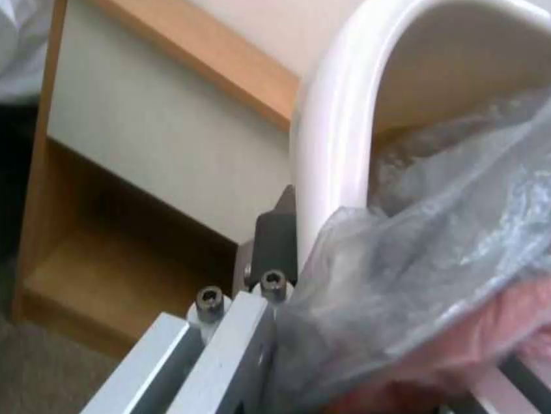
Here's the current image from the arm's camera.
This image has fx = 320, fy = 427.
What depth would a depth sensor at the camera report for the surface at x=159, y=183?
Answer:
Somewhere near 43.4 cm.
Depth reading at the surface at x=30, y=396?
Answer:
47.5 cm, roughly.
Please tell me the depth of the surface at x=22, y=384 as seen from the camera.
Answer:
Close to 47.9 cm.
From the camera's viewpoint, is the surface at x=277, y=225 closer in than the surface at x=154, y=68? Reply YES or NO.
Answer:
YES
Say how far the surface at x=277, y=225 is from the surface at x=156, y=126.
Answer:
About 33.3 cm.
